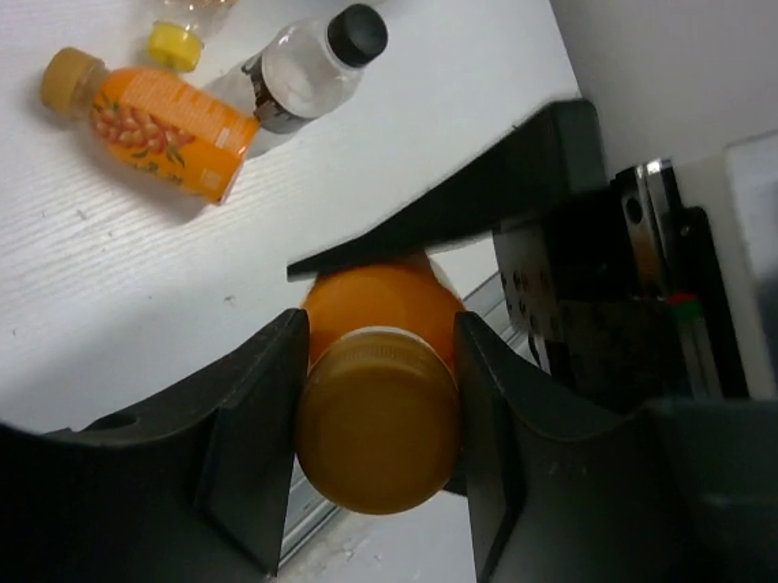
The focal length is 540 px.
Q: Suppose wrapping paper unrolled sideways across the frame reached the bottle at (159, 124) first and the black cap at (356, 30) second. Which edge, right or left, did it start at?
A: left
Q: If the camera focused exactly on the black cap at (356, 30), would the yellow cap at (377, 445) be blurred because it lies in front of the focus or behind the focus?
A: in front of the focus
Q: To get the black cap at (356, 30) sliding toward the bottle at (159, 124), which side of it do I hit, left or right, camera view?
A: right
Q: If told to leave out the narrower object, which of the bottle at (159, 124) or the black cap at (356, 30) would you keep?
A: the bottle
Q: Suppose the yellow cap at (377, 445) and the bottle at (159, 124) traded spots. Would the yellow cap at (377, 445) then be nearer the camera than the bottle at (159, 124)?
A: no
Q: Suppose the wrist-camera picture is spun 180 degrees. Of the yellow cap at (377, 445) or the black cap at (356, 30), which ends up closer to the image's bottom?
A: the black cap
